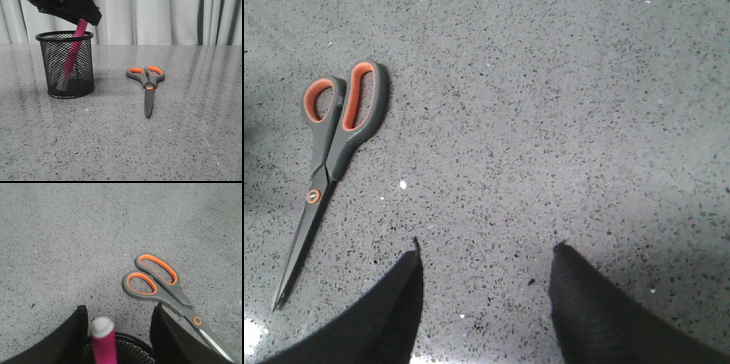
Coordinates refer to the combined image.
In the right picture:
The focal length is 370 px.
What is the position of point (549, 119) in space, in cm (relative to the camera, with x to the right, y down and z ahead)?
(4.1, -3.7, 25.5)

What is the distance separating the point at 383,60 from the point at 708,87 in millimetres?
249

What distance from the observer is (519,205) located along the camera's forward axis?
23.8 cm

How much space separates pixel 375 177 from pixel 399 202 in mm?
31

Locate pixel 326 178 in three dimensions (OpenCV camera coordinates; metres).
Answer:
(-0.123, 0.003, 0.281)

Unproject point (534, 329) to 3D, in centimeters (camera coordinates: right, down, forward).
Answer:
(2.5, 8.7, 20.9)

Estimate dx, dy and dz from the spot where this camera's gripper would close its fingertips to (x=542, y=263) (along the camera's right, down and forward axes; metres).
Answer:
(0.031, 0.021, 0.103)

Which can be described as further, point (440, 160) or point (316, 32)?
point (316, 32)

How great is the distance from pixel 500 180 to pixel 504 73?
87 millimetres

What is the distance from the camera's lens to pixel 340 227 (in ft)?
0.889

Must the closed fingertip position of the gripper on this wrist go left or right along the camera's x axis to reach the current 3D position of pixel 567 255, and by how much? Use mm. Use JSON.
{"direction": "right", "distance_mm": 21}

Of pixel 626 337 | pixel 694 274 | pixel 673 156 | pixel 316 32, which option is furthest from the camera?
pixel 316 32

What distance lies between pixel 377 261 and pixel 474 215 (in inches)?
2.86

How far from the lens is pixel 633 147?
0.759 ft

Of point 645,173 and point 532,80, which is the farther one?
point 532,80

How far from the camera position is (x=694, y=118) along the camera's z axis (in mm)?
228

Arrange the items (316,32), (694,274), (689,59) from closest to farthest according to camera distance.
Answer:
(694,274) → (689,59) → (316,32)

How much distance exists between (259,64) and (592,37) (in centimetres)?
31.8

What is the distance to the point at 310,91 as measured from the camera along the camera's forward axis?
1.052 feet

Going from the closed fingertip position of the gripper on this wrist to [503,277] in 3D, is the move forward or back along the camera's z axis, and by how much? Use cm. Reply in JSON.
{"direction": "forward", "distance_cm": 10.7}

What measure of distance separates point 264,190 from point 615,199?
27.1 centimetres

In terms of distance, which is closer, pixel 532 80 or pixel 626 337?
pixel 626 337

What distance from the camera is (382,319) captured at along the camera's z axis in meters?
0.076

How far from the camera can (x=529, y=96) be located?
0.267 meters

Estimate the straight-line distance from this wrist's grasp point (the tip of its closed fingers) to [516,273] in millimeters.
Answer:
110

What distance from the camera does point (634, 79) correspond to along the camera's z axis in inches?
9.80

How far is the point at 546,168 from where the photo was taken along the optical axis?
0.243 meters
